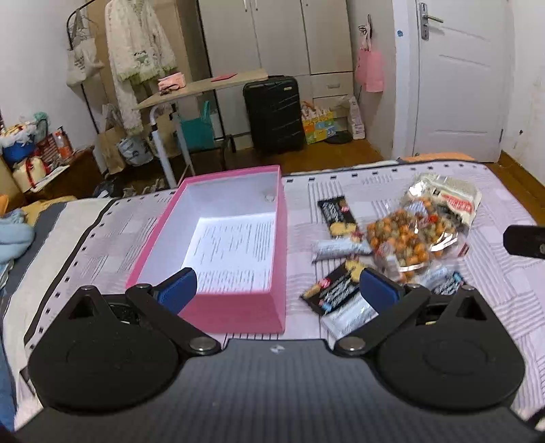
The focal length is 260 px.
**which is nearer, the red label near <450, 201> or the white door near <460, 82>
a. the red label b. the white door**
a

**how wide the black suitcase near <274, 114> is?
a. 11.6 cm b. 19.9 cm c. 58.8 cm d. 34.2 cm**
d

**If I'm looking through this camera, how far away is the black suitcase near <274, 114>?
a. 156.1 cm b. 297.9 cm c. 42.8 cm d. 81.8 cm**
a

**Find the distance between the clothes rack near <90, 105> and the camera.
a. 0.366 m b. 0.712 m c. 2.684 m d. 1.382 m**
d

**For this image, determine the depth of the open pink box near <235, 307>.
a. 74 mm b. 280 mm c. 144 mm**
b

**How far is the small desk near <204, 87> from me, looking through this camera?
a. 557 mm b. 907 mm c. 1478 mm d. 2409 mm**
b

